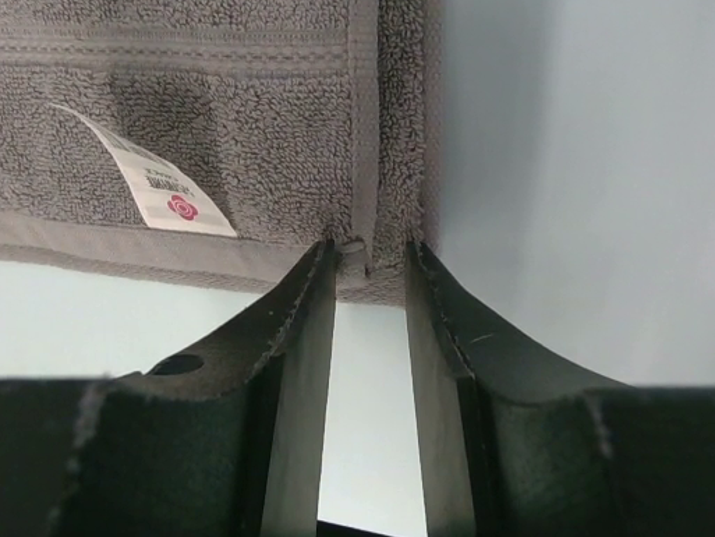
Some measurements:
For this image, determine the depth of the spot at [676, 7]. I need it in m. 0.110 m
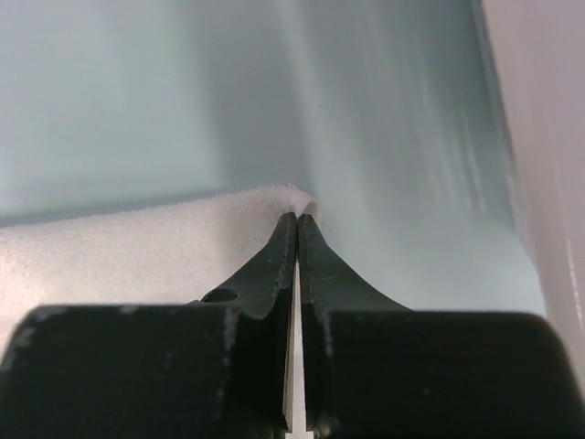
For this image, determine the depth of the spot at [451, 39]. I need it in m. 0.161 m
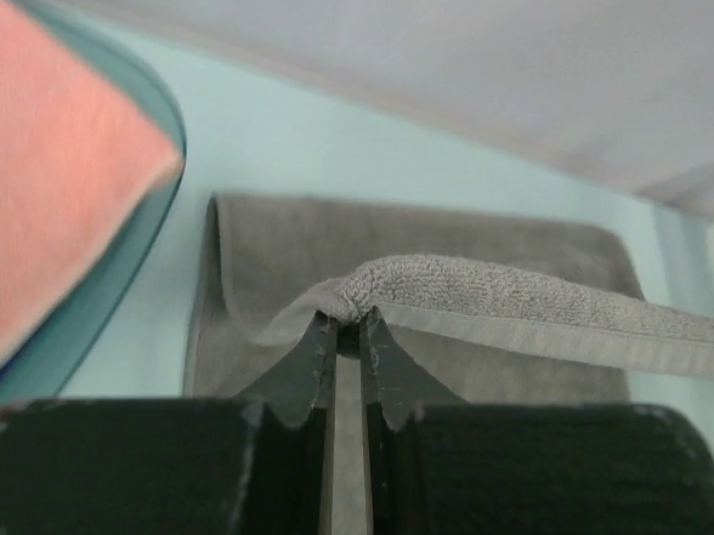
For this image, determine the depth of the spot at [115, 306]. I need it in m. 0.281 m
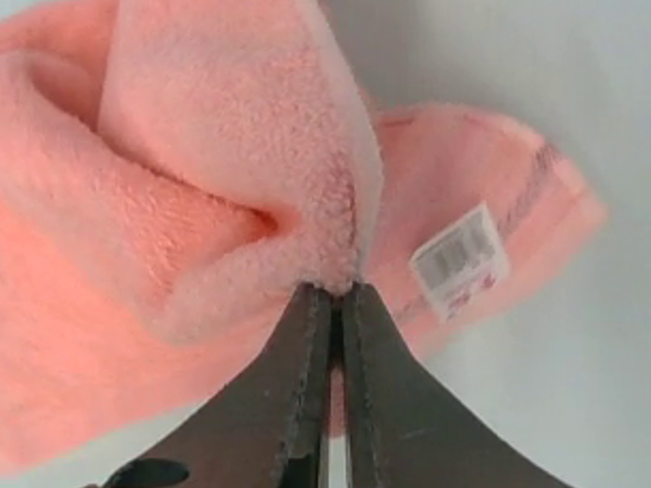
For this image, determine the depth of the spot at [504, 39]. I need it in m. 0.335 m
